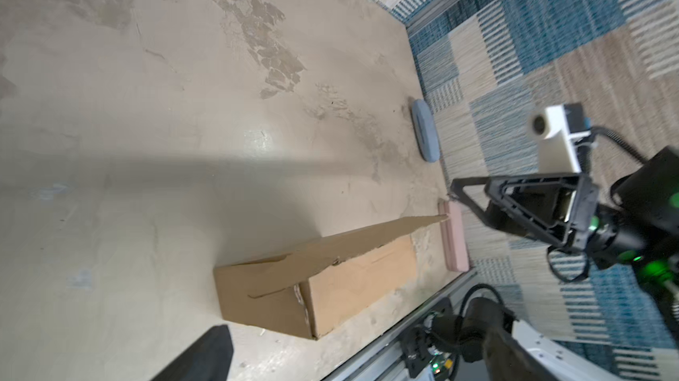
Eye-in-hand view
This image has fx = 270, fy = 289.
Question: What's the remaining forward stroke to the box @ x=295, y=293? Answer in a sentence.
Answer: The forward distance from the fingertips along the tool axis to the box @ x=295, y=293 is 7.2 cm.

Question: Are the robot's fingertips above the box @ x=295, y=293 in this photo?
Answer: No.

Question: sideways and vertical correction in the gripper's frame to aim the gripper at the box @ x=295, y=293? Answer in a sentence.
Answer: The sideways and vertical offset from the gripper's axis to the box @ x=295, y=293 is 3.9 cm to the left and 5.4 cm down.

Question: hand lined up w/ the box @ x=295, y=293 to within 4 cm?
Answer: no

